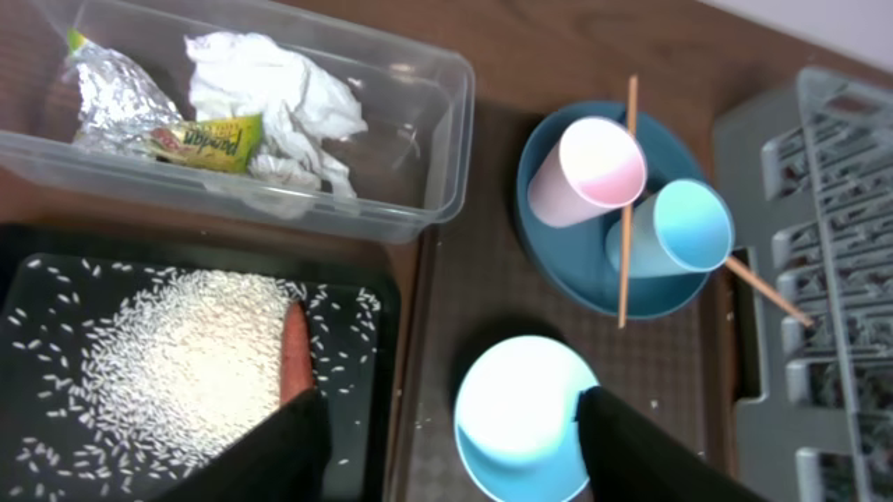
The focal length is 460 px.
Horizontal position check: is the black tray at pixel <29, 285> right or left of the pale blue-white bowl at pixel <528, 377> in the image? left
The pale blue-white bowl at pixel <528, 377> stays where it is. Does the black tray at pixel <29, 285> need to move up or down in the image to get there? down
